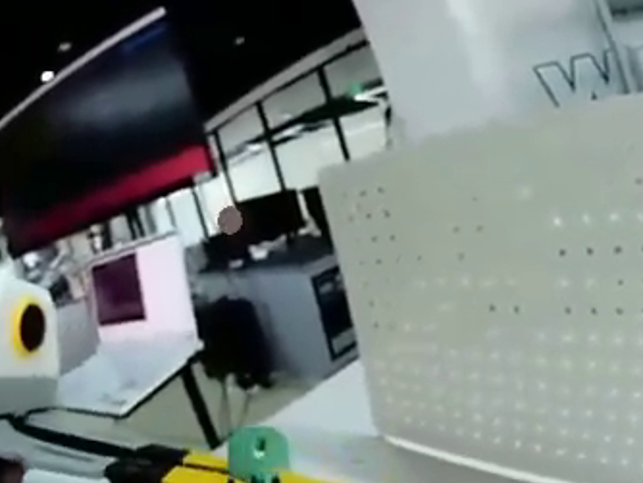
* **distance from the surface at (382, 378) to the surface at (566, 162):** 0.338 metres
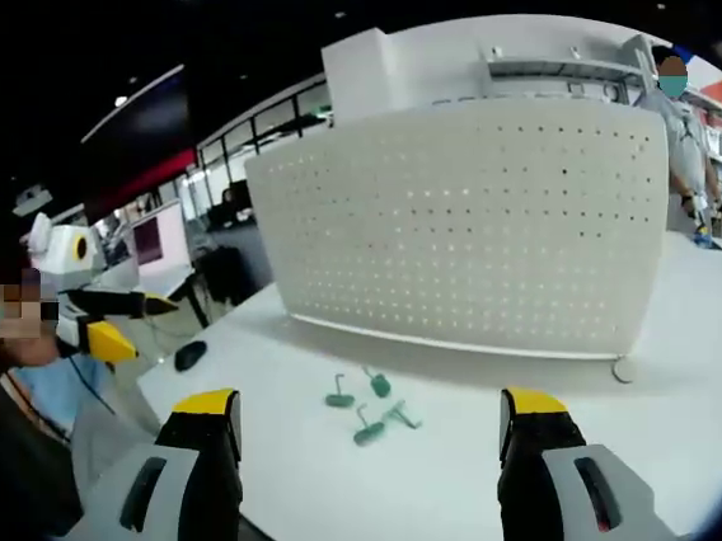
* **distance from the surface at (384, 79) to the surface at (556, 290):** 2.736 metres
